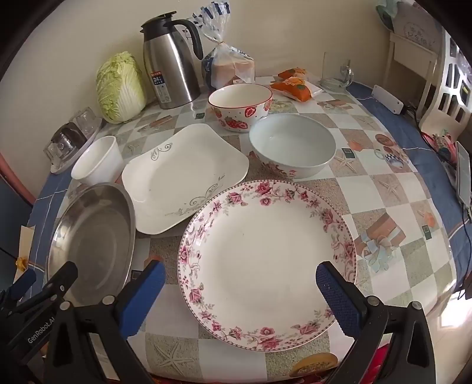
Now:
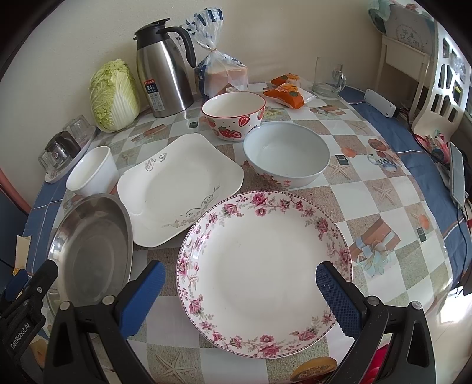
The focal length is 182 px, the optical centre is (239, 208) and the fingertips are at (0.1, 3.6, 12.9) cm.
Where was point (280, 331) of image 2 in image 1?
[281, 324]
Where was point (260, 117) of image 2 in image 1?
[267, 108]
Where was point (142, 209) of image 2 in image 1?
[146, 197]
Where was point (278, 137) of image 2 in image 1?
[284, 127]
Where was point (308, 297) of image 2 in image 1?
[310, 291]
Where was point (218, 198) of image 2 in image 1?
[222, 187]
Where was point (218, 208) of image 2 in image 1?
[222, 196]
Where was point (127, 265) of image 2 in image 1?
[128, 253]
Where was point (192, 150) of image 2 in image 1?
[198, 140]
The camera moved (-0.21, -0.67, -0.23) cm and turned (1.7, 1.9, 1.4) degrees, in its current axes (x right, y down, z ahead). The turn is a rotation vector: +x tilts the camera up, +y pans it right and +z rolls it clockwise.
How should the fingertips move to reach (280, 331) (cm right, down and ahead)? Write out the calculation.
Match in image 1: (281, 324)
Lens distortion: too large to triangulate
Depth: about 14.4 cm
Right of the camera: about 4.0 cm
Down from the camera: about 12.1 cm
From the fingertips = (right, down, depth) - fingertips = (4.0, 12.1, 14.4) - (0.1, 3.6, 12.9) = (3.9, 8.5, 1.5) cm
Between the fingers? no
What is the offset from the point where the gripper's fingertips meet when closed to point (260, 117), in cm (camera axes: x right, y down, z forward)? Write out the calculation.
Match in image 1: (267, 108)
Lens distortion: too large to triangulate
Depth: about 27.7 cm
Right of the camera: about 3.6 cm
Down from the camera: about -15.3 cm
From the fingertips = (right, down, depth) - fingertips = (3.6, -15.3, 27.7) - (0.1, 3.6, 12.9) = (3.5, -18.9, 14.8) cm
Between the fingers? no
